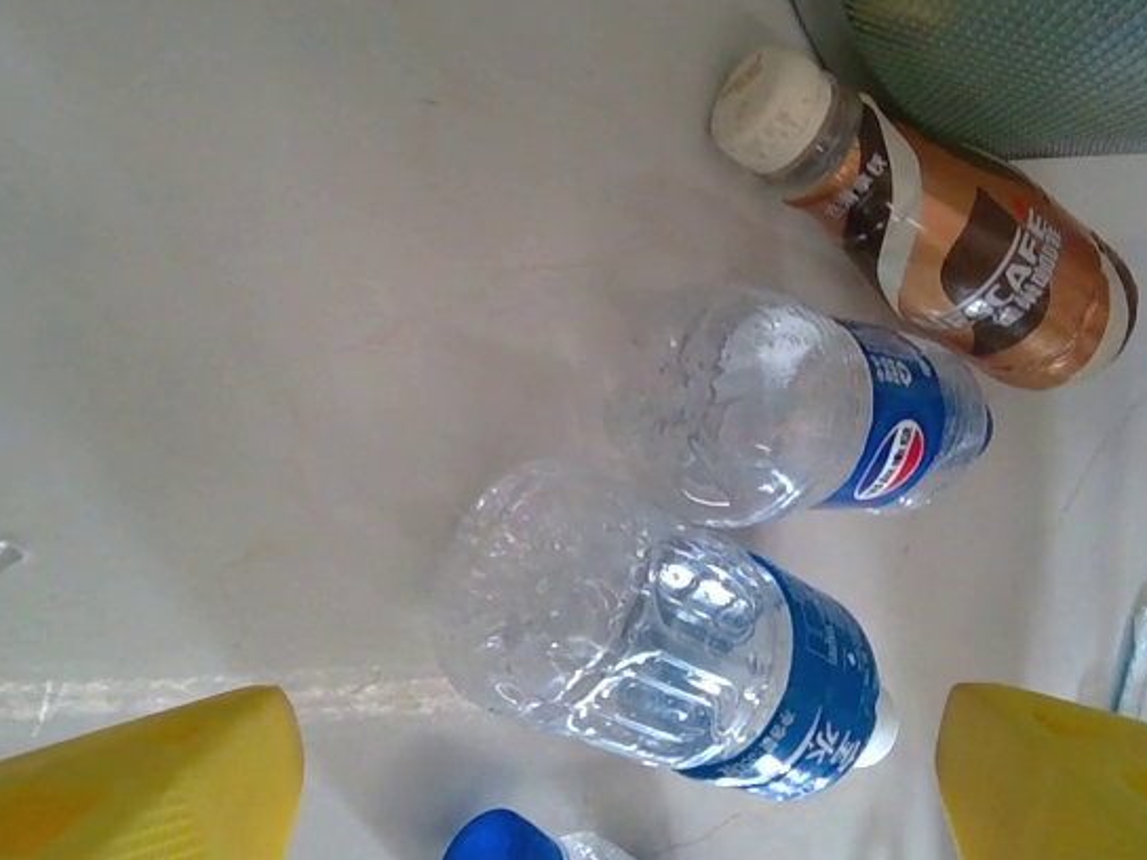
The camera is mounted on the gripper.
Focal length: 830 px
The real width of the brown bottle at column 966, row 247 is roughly 4.7cm.
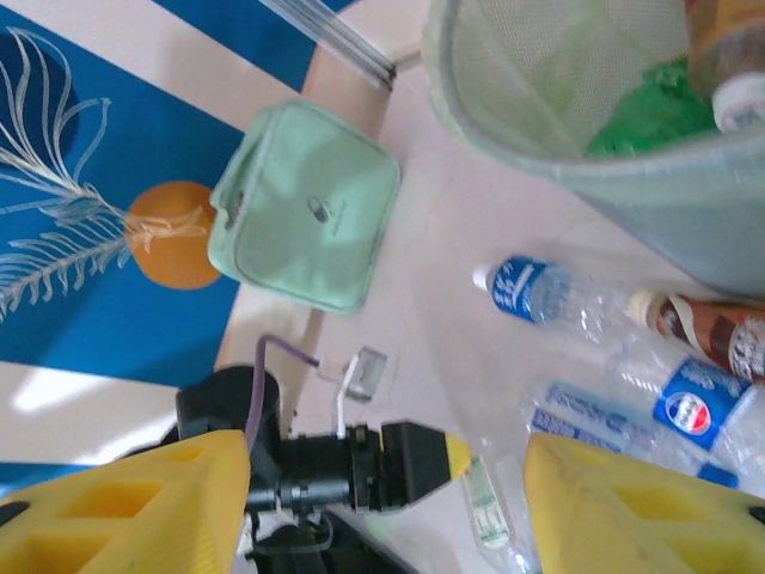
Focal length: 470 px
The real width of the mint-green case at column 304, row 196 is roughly 24.3cm.
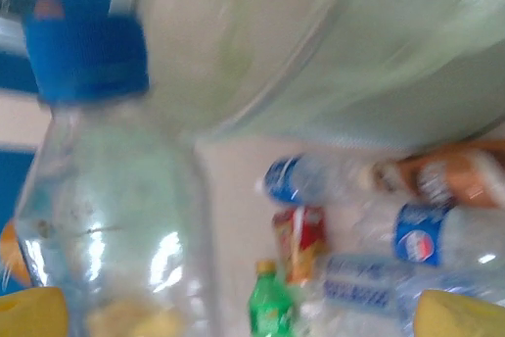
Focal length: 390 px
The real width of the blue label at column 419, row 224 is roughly 3.6cm.
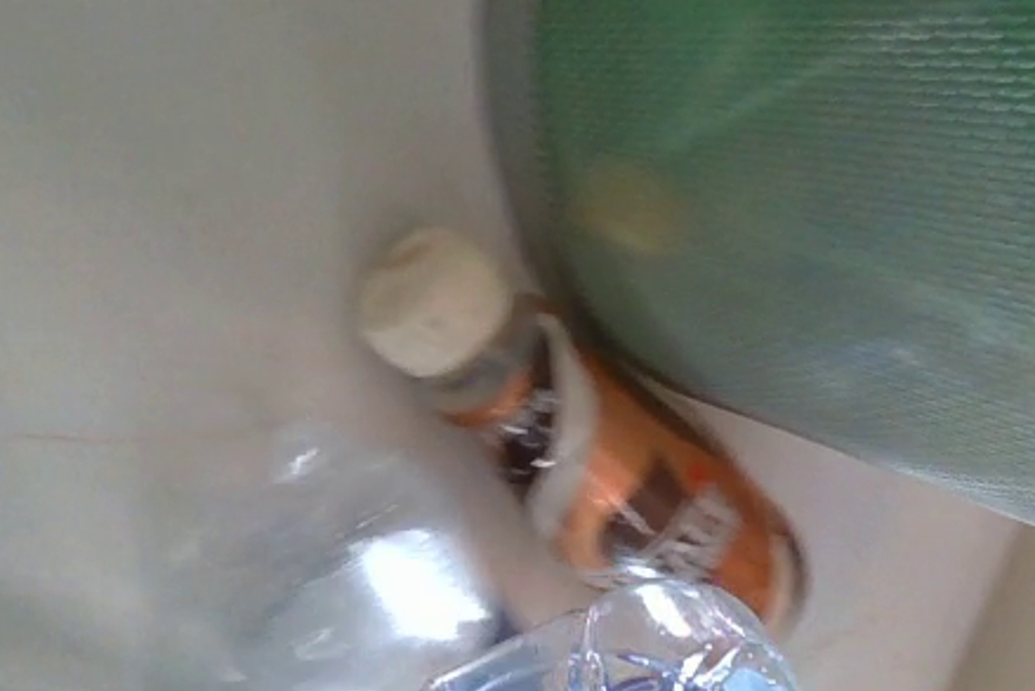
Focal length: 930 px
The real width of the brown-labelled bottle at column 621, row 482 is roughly 4.1cm.
